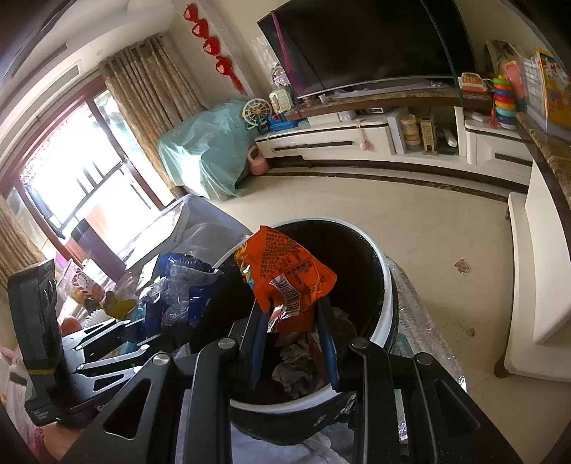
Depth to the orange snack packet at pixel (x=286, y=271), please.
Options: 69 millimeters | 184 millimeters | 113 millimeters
113 millimeters
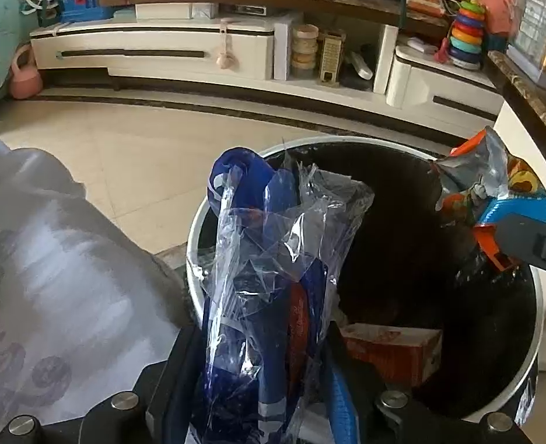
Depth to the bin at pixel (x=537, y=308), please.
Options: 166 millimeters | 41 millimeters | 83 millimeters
166 millimeters
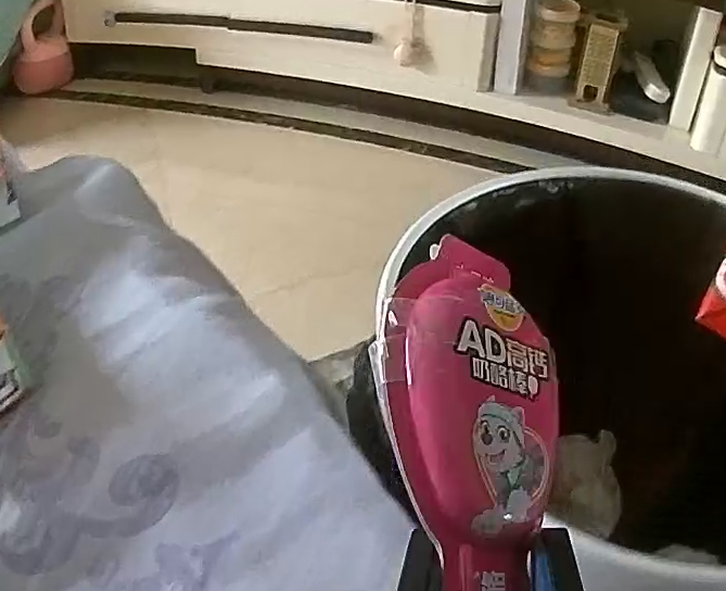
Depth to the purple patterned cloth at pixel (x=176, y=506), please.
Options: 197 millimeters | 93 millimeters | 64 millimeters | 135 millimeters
197 millimeters
